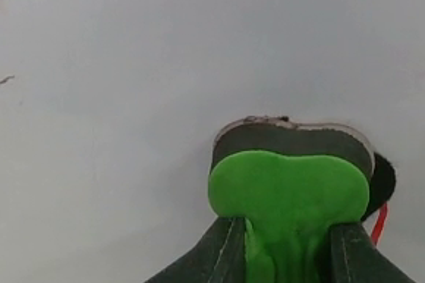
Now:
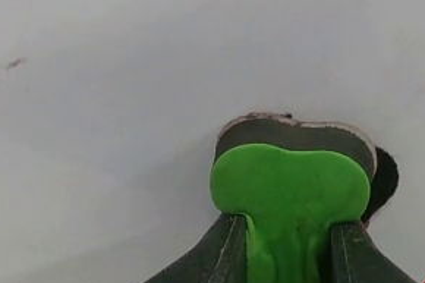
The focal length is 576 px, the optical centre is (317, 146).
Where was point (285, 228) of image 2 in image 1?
moved
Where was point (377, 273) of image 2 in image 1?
on the gripper
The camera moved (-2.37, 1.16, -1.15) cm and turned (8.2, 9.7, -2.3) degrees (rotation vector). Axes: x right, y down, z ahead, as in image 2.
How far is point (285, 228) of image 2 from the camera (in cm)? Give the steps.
In image 1: it moved, so can't triangulate
Estimated depth ≈ 12.8 cm
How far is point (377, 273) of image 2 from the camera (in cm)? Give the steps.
In image 1: it moves with the camera, so can't triangulate
Estimated depth ≈ 10.1 cm
